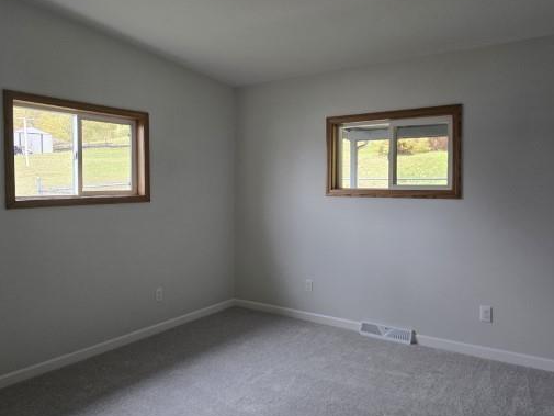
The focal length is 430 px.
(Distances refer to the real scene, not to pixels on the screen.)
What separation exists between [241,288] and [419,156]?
7.77 ft

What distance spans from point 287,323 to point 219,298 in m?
0.87

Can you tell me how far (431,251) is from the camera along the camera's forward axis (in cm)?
365

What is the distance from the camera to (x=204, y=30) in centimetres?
328

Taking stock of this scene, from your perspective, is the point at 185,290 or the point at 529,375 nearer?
the point at 529,375

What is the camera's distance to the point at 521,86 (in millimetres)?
3235

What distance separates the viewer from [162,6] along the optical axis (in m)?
2.89

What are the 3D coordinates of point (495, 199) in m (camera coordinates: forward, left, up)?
(3.37, -1.67, 0.07)

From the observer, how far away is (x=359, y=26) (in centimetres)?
311

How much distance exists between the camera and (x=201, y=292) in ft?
14.7

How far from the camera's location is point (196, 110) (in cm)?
430

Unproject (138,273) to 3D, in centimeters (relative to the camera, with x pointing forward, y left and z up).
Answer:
(379, 122, -58)

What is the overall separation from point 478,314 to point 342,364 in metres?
1.15

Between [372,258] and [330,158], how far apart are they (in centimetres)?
101

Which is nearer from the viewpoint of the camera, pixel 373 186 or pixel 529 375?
pixel 529 375

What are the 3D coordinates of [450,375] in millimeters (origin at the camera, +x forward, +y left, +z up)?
(3106, -1211, -1173)

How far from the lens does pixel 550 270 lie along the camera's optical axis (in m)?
3.20

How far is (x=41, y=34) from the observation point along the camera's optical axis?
9.77 feet

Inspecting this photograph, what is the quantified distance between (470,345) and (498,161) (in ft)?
4.76

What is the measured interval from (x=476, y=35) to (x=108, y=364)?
3.66m
